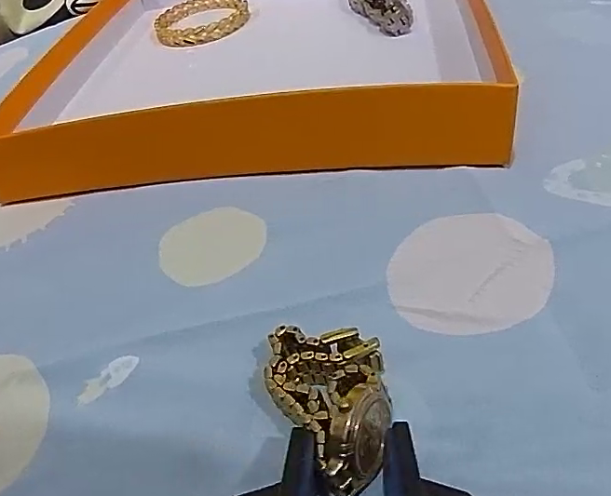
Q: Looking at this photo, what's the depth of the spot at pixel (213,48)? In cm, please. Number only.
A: 29.2
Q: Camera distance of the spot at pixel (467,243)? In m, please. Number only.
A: 0.164
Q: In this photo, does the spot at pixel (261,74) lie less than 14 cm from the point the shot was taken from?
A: No.
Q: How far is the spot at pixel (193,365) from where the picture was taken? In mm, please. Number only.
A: 149
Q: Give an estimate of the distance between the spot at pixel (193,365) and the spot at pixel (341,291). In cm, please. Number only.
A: 4.5
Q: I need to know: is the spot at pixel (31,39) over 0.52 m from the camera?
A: No.
